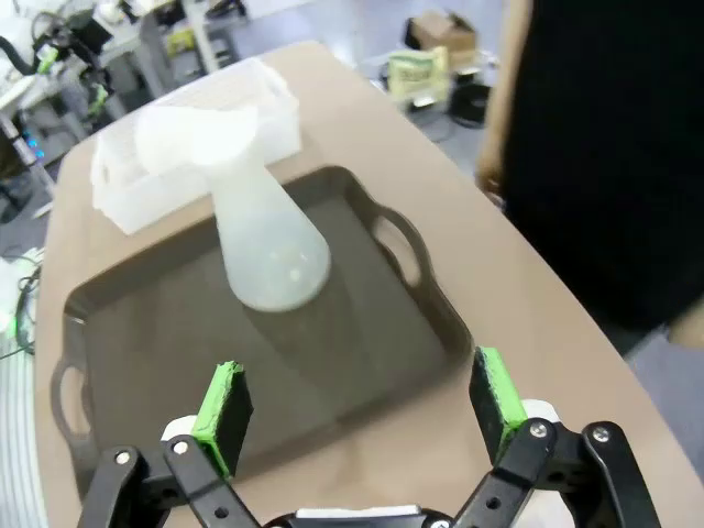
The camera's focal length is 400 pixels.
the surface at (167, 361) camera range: 14.3 inches
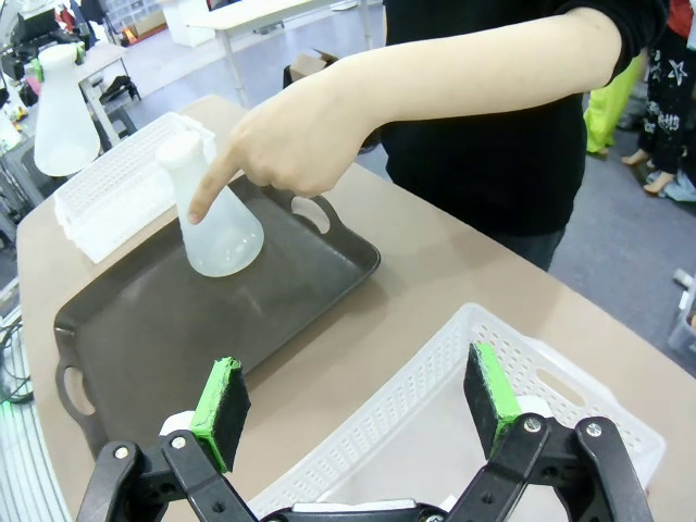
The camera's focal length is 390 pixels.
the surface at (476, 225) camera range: 23.1 inches
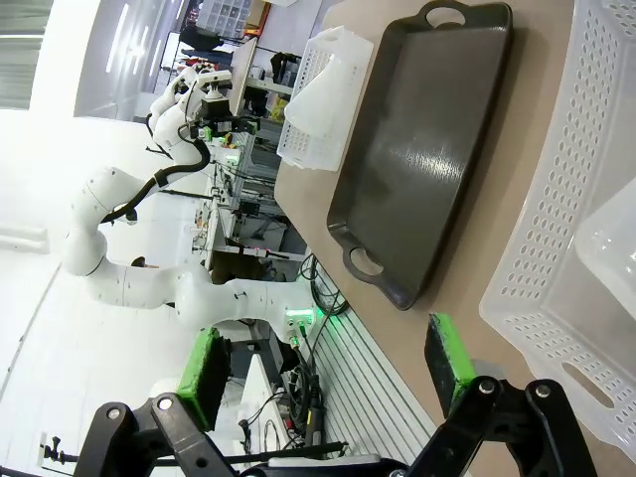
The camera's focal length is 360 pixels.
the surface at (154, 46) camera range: 158.2 inches
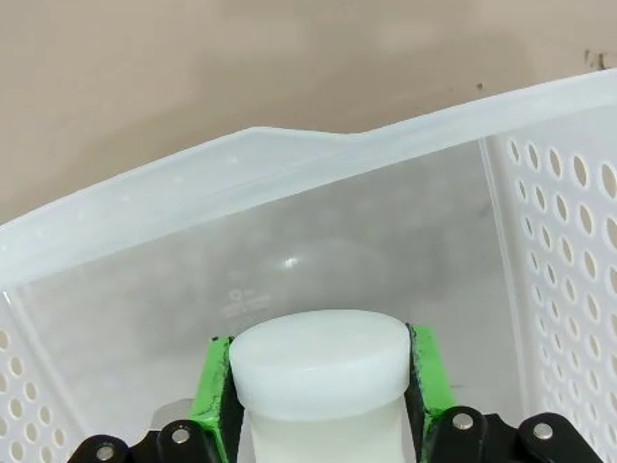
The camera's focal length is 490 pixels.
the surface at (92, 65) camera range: 5.7 inches
